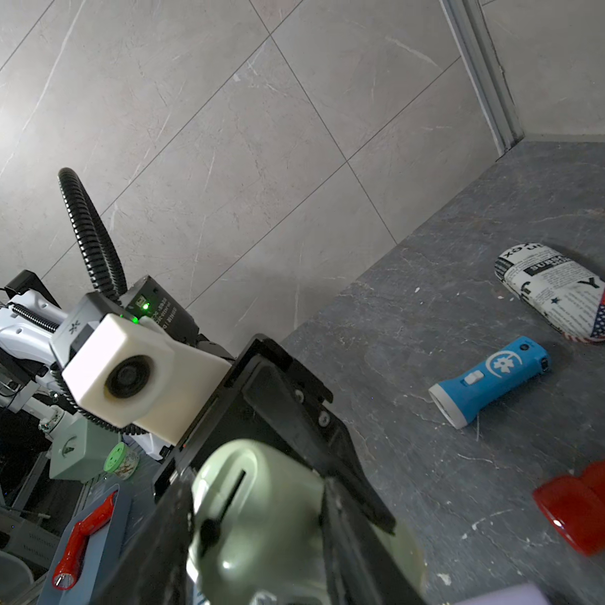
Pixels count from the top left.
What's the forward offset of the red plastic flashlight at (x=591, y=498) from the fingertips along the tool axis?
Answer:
10.1 cm
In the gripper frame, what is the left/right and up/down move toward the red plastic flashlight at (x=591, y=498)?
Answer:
right by 24.2 cm, down by 14.2 cm
